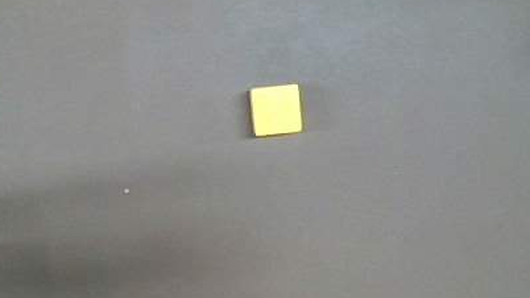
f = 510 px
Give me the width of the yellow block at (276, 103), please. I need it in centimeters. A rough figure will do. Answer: 5
